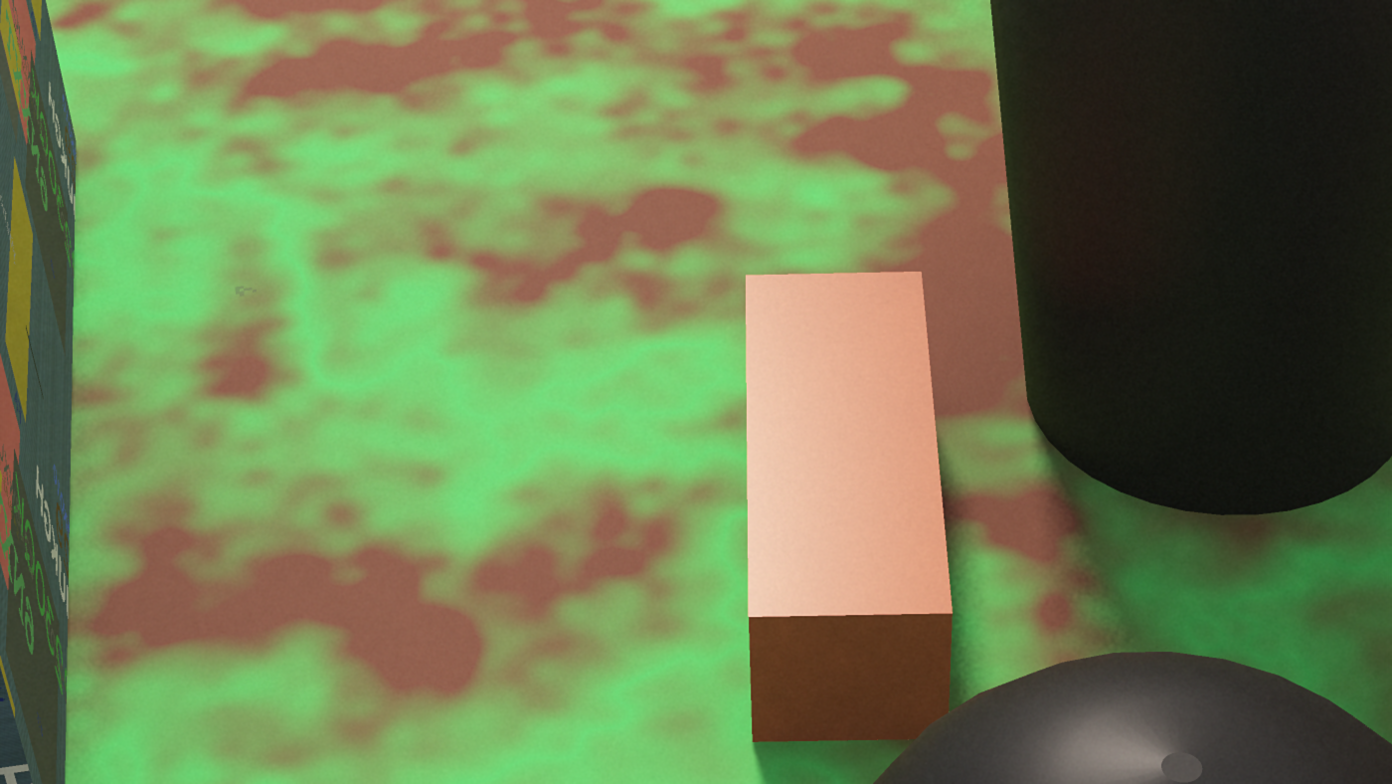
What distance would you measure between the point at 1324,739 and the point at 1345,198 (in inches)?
3.75

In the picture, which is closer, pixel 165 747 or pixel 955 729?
pixel 955 729

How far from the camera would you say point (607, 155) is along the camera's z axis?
422 mm

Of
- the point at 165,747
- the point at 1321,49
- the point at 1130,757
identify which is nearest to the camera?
the point at 1130,757

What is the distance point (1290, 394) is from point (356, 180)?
15.3cm

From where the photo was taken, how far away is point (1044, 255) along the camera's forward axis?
34.2cm

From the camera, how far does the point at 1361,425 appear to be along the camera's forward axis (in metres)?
0.35

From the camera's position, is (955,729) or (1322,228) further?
(1322,228)

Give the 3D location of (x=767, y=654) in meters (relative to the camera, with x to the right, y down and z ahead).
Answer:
(0.008, 0.030, 0.316)

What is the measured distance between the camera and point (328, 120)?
43.2cm

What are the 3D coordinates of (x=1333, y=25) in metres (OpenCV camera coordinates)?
(0.069, -0.040, 0.296)

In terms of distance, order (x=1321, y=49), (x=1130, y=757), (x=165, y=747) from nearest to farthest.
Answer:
(x=1130, y=757), (x=1321, y=49), (x=165, y=747)

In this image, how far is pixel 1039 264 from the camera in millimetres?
345

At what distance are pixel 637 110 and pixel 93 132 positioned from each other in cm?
8.6

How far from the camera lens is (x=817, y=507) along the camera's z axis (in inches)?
12.85

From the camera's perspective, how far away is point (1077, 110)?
31.9 cm

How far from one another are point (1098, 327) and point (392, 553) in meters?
0.10

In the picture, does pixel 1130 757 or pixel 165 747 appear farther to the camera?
pixel 165 747

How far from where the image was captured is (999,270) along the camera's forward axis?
396 millimetres

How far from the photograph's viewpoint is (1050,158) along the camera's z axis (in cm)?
32.9

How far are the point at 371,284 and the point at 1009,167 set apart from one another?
103mm

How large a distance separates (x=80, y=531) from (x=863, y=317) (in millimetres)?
107

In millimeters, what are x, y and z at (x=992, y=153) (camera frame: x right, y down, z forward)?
(46, -37, 419)
